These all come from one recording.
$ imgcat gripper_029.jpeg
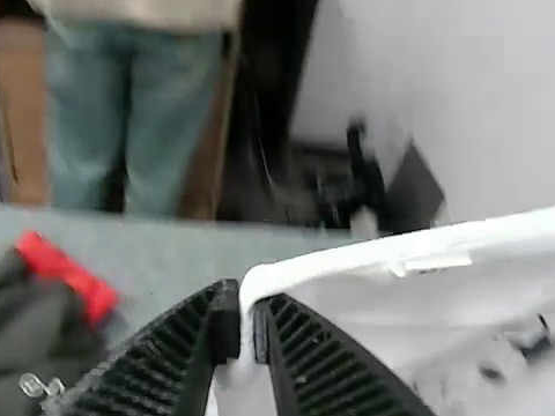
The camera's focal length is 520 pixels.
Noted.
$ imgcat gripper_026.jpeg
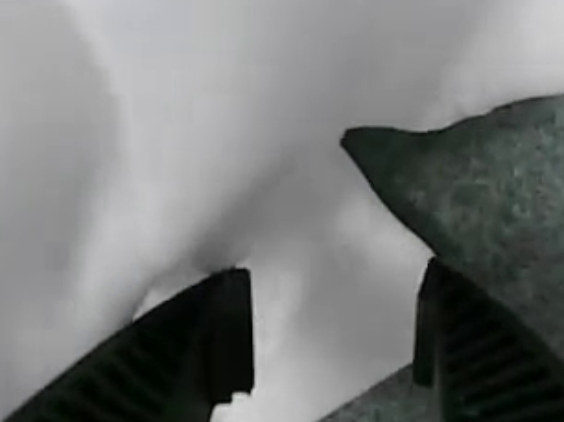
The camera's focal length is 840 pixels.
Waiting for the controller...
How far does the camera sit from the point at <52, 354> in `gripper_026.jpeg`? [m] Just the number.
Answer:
0.148
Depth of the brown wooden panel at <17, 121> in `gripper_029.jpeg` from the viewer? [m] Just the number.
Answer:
1.216
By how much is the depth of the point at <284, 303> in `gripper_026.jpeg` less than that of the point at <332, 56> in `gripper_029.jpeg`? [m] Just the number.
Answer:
1.486
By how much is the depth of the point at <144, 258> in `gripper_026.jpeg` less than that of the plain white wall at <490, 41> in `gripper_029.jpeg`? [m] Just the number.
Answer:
0.978
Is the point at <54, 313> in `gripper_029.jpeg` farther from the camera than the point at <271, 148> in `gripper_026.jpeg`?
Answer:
Yes
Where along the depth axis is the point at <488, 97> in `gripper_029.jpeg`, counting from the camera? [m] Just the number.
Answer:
1.158
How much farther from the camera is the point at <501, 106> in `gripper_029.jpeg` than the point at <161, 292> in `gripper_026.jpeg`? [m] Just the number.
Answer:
0.980
